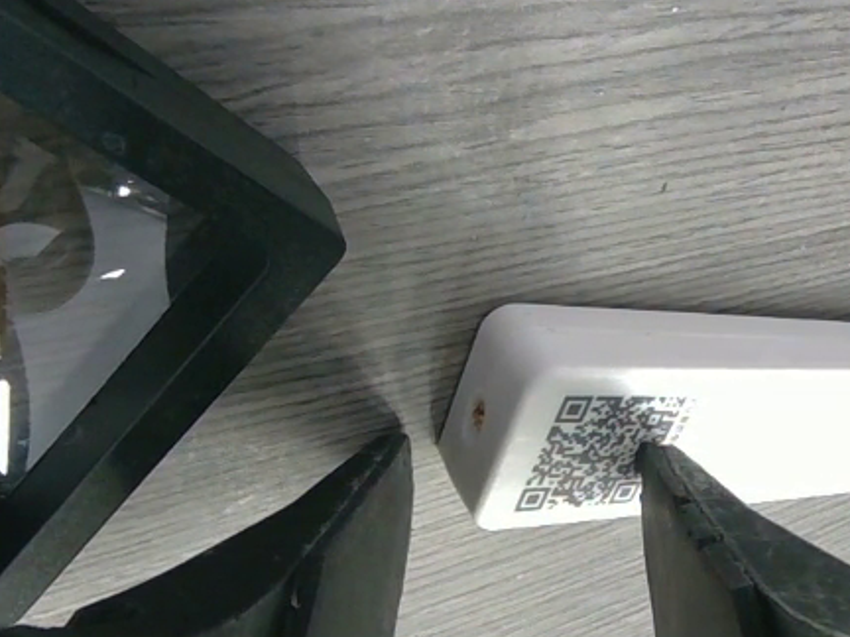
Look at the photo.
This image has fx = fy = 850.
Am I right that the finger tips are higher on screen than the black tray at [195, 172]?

No.

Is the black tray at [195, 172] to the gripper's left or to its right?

Left.

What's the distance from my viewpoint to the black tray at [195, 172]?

About 84 mm.

